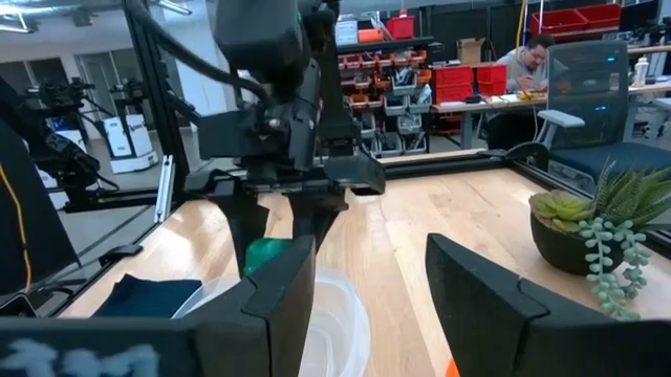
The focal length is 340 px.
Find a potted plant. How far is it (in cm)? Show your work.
Position in the image: (588, 234)
Endpoints: (600, 176), (600, 303)
Size in pixels = 303 - 176 = 127 px
Actual size: about 13.4 cm
Depth = focal length * actual size / size in pixels = 340 * 13.4 / 127 = 35.9 cm
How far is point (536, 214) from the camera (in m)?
0.381
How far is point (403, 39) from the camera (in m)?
2.135
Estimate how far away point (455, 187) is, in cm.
65.1
